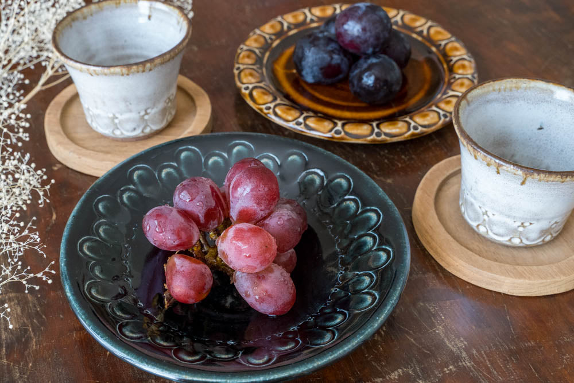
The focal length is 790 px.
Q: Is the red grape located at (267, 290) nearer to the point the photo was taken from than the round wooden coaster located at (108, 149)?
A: yep
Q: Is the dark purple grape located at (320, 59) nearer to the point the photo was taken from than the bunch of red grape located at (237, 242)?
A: nope
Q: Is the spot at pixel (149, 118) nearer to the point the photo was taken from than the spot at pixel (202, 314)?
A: nope
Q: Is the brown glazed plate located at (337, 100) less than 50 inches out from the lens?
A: yep
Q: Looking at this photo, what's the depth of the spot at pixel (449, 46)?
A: roughly 22.3 inches
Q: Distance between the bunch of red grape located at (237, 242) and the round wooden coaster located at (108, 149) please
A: roughly 6.1 inches
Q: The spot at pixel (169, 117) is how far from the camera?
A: roughly 20.0 inches
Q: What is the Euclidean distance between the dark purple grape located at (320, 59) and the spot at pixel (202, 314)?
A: roughly 8.1 inches
